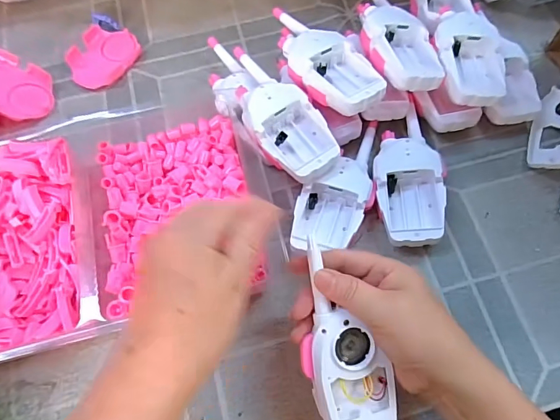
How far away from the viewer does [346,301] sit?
28.2 cm

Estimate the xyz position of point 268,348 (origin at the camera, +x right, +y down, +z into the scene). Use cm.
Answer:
(-0.9, 12.2, 35.2)

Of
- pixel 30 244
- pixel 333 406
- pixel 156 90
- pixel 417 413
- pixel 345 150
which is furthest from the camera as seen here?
pixel 156 90

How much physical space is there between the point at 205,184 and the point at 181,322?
180 millimetres

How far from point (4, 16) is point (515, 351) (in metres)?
0.699

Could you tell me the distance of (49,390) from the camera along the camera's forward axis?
34.8 centimetres

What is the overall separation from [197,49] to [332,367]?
400 millimetres

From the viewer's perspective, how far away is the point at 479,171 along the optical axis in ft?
1.359

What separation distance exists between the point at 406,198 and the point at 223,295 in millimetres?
229

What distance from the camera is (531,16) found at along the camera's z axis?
0.497 m

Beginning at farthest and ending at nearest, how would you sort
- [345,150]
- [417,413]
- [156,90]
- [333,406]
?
1. [156,90]
2. [345,150]
3. [417,413]
4. [333,406]

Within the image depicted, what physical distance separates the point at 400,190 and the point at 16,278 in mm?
361

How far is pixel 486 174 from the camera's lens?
1.353 feet

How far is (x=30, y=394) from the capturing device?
352 mm

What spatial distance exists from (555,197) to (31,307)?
19.74 inches

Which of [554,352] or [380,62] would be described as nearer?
[554,352]

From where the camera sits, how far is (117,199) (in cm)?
39.5

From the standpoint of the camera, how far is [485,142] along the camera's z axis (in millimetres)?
432

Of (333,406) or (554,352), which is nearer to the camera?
(333,406)

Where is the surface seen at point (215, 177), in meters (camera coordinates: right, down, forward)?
(-0.059, -0.029, 0.383)

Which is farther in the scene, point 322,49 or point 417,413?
point 322,49

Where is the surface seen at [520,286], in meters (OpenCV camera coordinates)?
(0.224, 0.071, 0.361)

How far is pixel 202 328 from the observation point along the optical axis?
0.739 feet
